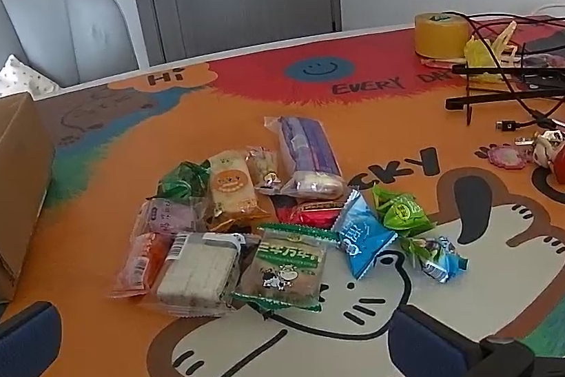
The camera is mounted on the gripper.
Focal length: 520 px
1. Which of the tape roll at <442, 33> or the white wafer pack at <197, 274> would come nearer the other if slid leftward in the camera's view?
the tape roll
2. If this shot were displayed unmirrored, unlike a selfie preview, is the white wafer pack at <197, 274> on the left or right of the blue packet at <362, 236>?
left
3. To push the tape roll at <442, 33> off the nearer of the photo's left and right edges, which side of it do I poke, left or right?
left
